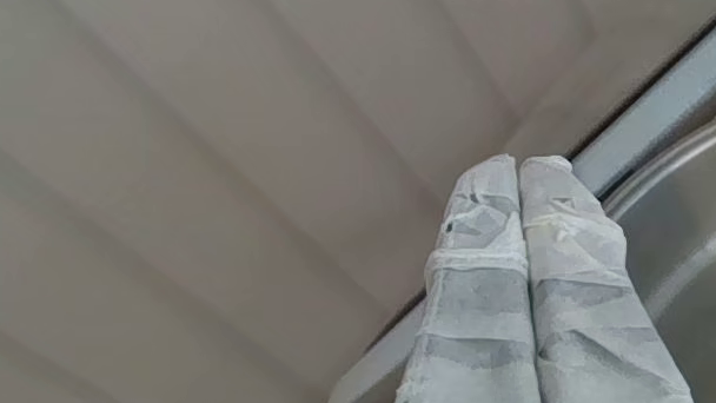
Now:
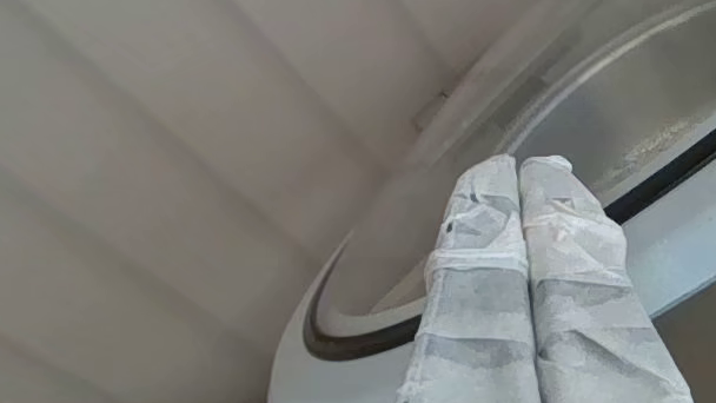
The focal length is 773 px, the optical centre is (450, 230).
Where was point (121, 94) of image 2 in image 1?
[234, 174]
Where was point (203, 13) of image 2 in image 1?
[313, 99]
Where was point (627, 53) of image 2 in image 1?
[714, 144]
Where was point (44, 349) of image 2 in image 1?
out of view
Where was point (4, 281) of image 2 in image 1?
[115, 345]
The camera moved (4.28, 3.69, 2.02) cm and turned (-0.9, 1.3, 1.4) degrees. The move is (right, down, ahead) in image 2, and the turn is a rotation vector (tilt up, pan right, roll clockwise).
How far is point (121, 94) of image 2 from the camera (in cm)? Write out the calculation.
Match in image 1: (234, 174)
Lens distortion: small
Without the rotation = (234, 174) rotated by (0.9, -1.3, -1.4) degrees = (213, 167)
Disparity in x = 213 - 121 = 92 px
Pixels from centre = 213 - 450 = -237 px
Depth = (focal length * move right - pixels from centre * move ahead) / disparity = (773 * 4.28 - (-237) * 2.02) / 92 = (3308.44 - (-478.74)) / 92 = 3787.18 / 92 = 41.2 cm
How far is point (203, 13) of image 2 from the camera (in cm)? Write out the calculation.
Match in image 1: (313, 99)
Lens distortion: small
Without the rotation = (313, 99) rotated by (0.9, -1.3, -1.4) degrees = (291, 90)
Disparity in x = 291 - 203 = 88 px
Pixels from centre = 291 - 450 = -159 px
Depth = (focal length * move right - pixels from centre * move ahead) / disparity = (773 * 4.28 - (-159) * 2.02) / 88 = (3308.44 - (-321.18)) / 88 = 3629.62 / 88 = 41.2 cm
